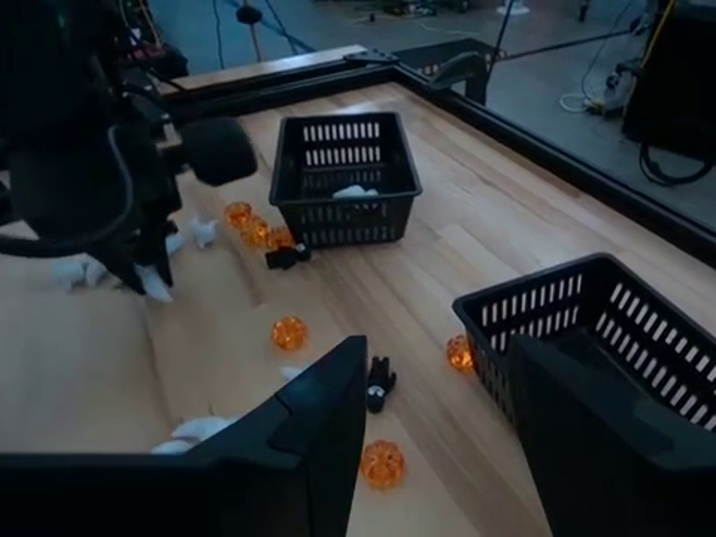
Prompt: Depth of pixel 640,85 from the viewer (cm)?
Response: 211.0

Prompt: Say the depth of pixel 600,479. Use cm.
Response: 6.6

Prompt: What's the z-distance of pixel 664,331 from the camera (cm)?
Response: 26.0

